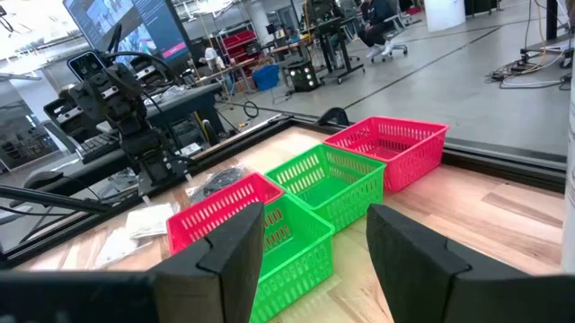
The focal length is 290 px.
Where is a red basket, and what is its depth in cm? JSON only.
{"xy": [400, 142], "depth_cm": 46.8}
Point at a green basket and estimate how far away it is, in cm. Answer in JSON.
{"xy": [332, 178], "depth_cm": 47.6}
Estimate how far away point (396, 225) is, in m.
0.083
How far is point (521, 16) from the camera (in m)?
4.423
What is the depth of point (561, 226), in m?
0.261
